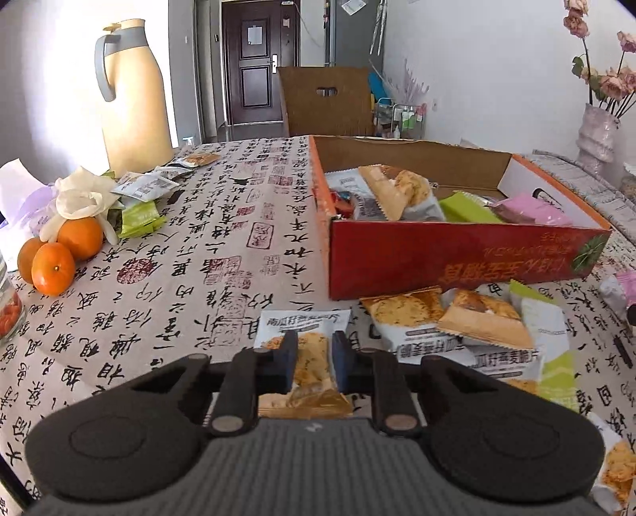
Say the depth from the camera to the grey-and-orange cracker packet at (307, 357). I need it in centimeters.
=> 14.0cm
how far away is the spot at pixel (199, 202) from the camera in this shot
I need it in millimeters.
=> 363mm
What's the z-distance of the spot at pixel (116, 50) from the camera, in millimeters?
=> 328mm
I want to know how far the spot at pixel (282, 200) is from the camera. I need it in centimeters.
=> 36.2cm
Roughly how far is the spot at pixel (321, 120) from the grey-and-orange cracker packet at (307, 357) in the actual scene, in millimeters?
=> 1127mm
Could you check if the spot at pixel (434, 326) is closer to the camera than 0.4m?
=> yes
